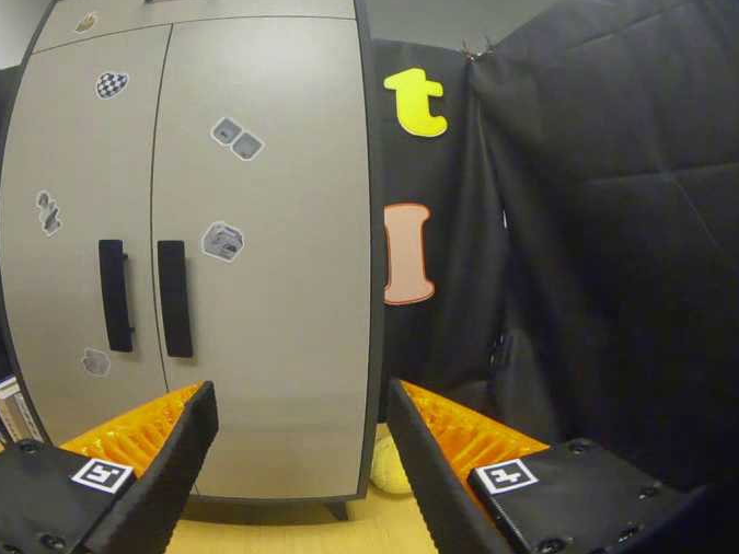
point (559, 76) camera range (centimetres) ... 68.1
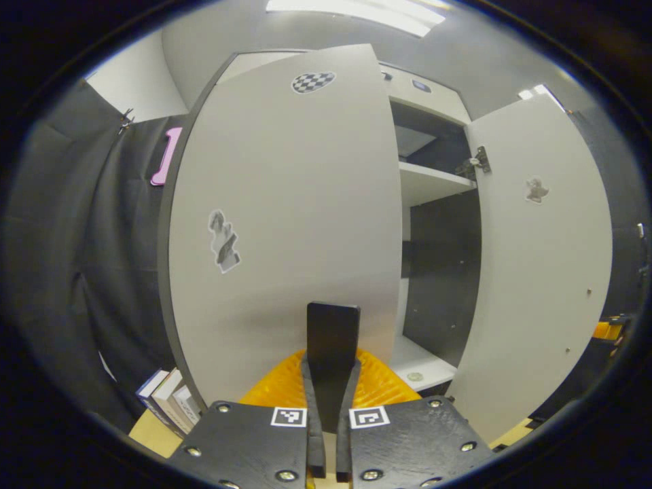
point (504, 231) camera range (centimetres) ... 28.7
